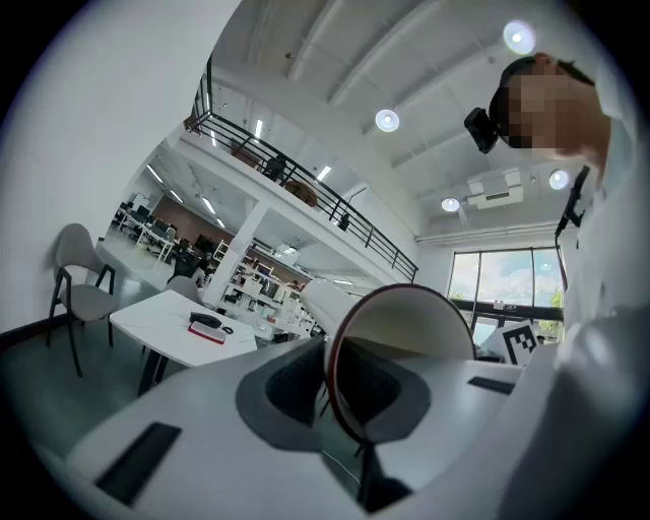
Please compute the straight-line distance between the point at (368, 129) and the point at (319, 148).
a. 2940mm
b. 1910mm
b
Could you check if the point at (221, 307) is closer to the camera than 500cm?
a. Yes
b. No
a
